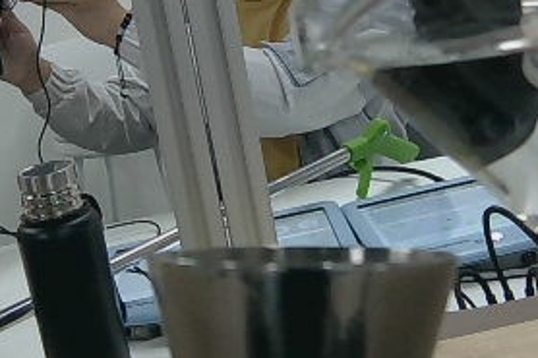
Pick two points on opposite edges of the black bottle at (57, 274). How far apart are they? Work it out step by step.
True span ≈ 6.6 cm
Endpoints: (27, 281), (106, 264)
Span in pixels = sqrt((106 - 27)^2 + (281 - 264)^2) = 81 px
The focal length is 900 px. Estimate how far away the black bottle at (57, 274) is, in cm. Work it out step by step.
Depth = focal length * true span / span in pixels = 900 * 6.6 / 81 = 73.3 cm
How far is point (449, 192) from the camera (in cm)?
108.4
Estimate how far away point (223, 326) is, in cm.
11.5
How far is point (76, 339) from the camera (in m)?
0.740
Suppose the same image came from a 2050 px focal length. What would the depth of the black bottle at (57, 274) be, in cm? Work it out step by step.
Depth = focal length * true span / span in pixels = 2050 * 6.6 / 81 = 167.0 cm
